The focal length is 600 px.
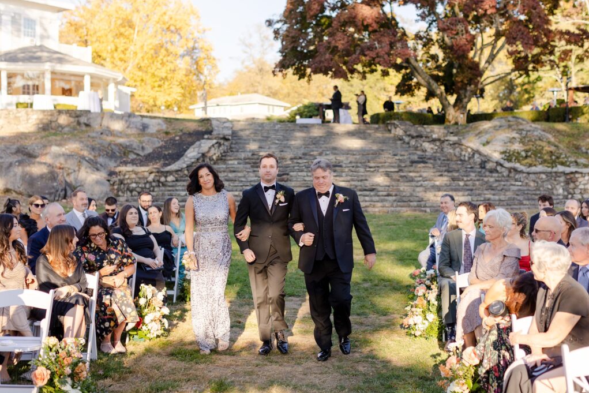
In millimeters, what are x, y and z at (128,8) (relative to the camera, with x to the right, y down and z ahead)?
(-11151, -12584, 40099)

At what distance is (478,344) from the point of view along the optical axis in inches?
175

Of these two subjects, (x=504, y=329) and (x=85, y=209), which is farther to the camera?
(x=85, y=209)

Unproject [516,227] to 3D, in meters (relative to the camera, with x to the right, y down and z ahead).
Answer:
(2.38, 0.33, 6.41)

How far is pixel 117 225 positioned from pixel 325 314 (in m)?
3.28

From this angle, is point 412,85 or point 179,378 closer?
point 179,378

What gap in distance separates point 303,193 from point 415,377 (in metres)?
2.02

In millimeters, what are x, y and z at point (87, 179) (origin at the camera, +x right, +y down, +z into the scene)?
(-6731, -564, 19472)

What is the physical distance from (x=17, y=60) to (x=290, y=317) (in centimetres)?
2987

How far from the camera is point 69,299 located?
538cm

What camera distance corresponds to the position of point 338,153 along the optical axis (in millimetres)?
22499

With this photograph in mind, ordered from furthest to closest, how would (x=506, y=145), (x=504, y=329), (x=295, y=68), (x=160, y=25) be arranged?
1. (x=160, y=25)
2. (x=295, y=68)
3. (x=506, y=145)
4. (x=504, y=329)

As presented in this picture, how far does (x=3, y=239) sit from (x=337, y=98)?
2487 centimetres

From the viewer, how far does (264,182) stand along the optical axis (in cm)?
611

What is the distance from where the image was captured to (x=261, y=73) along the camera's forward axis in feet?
216

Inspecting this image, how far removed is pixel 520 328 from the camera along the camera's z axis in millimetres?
4171

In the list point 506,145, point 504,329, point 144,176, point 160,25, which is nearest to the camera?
point 504,329

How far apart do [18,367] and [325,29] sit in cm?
2584

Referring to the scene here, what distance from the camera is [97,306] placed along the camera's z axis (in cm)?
603

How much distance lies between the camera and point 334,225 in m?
5.85

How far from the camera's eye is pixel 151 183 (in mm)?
19049

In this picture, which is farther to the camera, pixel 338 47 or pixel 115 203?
pixel 338 47

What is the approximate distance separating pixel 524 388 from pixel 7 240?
173 inches
